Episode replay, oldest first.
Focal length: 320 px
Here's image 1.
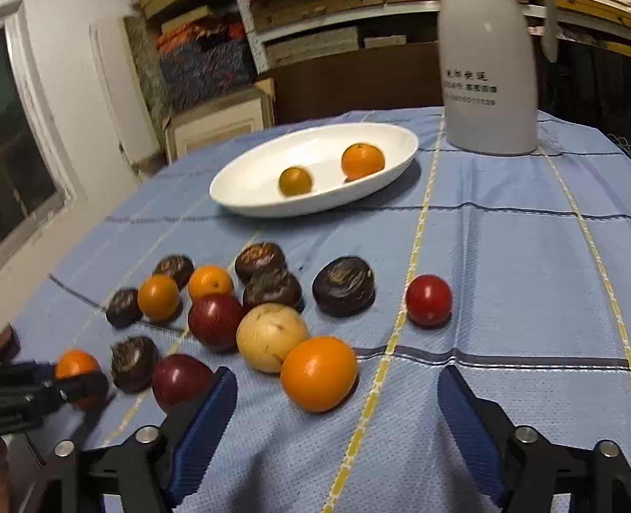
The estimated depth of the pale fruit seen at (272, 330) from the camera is 17 cm.
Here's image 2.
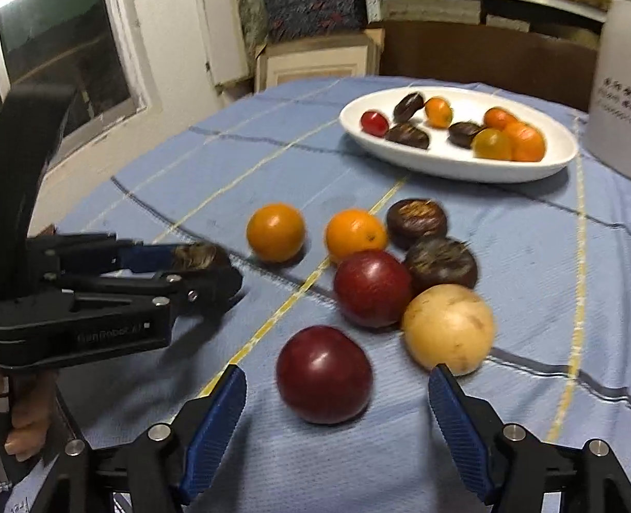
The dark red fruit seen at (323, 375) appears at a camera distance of 11 cm.
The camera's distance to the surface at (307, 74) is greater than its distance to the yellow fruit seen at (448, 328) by 112 cm.
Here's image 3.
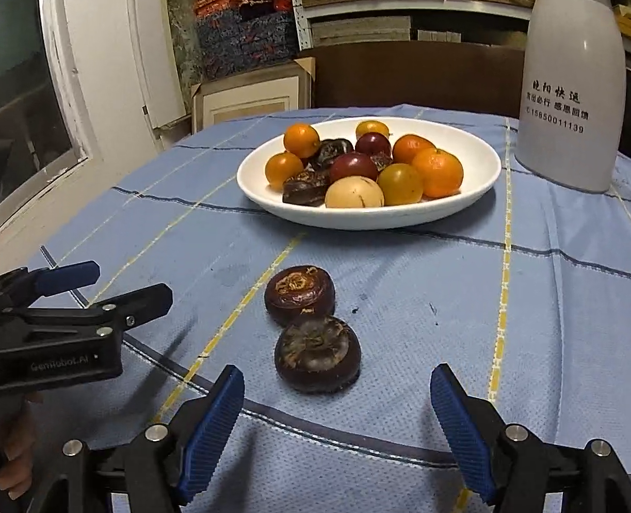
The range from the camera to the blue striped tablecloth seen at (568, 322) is 14 cm.
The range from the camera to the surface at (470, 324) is 16 cm.
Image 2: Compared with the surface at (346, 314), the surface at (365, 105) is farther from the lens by 20 cm.
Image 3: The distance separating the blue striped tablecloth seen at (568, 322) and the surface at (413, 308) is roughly 10 cm.
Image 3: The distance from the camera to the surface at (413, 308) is 18 cm.
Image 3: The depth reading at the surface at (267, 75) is 115 cm.
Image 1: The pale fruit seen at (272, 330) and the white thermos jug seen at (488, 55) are 38 cm apart.
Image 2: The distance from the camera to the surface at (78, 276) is 11 cm.
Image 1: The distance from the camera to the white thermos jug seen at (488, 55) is 28 cm.
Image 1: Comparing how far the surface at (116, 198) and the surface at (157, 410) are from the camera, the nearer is the surface at (157, 410).
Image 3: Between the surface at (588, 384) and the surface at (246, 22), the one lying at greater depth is the surface at (246, 22).
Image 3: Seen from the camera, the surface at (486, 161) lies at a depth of 26 cm.
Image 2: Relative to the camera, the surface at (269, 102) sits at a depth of 55 cm.
